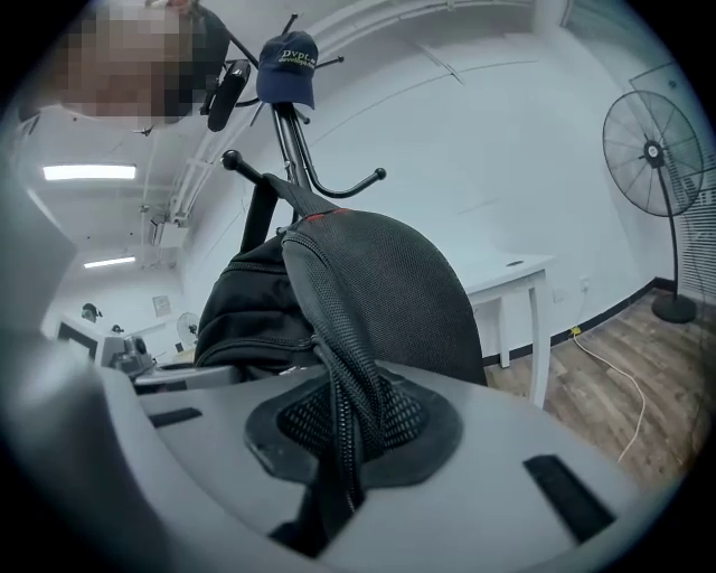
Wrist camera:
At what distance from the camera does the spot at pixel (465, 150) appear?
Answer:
31.1 inches.
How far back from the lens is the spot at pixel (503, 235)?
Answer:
31.5 inches.
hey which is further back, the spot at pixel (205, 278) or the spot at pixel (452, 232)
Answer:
The spot at pixel (205, 278).
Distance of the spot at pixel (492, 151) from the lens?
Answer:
28.3 inches.
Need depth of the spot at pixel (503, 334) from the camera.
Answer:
34.2 inches.
